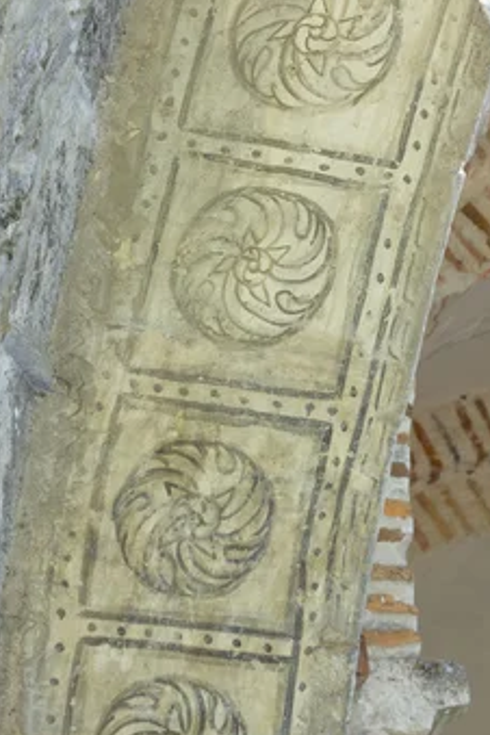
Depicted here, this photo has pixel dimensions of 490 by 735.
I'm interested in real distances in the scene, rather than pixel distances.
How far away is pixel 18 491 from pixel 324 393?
42cm

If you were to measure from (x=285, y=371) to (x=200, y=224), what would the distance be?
23cm

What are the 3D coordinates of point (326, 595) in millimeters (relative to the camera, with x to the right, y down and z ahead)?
(107, 300, 2714)

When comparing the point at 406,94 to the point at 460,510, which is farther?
the point at 460,510

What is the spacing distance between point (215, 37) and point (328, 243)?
310mm

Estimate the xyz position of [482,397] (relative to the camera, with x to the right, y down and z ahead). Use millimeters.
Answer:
(721, 92, 6233)

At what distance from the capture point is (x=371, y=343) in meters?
2.71

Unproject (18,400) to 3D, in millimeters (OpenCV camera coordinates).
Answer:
(-287, 41, 2603)

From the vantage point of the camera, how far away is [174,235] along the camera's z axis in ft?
8.67

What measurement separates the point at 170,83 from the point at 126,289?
0.89 feet

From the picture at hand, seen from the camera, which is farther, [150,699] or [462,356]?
[462,356]

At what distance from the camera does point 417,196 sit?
2.69 m

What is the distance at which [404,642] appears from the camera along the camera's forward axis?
9.75 ft

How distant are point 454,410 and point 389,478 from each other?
11.3 feet

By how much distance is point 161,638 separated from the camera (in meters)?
2.65

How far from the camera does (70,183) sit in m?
2.62

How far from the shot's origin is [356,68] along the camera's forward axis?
2637mm

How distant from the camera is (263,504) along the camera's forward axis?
2697mm

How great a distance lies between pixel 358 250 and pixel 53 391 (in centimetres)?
45

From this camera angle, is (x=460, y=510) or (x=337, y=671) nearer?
(x=337, y=671)

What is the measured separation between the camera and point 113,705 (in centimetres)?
262
